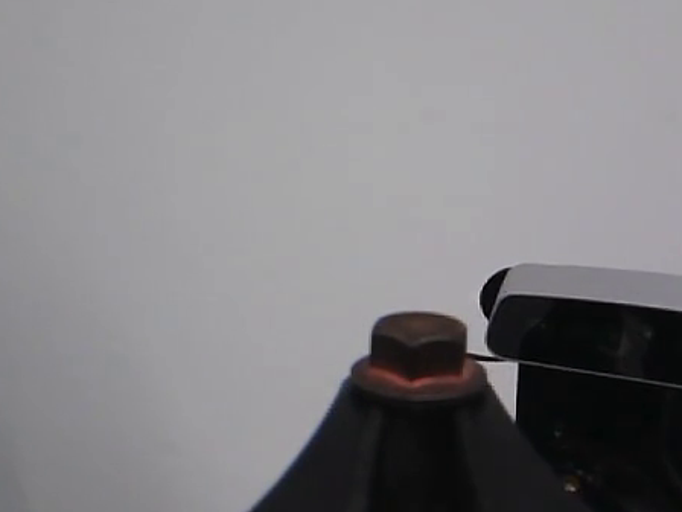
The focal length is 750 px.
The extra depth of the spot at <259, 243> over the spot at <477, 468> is 59.4 centimeters.
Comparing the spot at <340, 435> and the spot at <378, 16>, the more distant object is the spot at <378, 16>.
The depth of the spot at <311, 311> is 68.4 centimeters.
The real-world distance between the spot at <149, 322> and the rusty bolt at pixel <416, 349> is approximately 65.3 centimeters.
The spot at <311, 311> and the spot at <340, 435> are 58.9 centimeters apart.
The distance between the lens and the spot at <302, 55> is 63.9 centimeters.
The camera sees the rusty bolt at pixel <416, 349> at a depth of 10.6 centimeters.
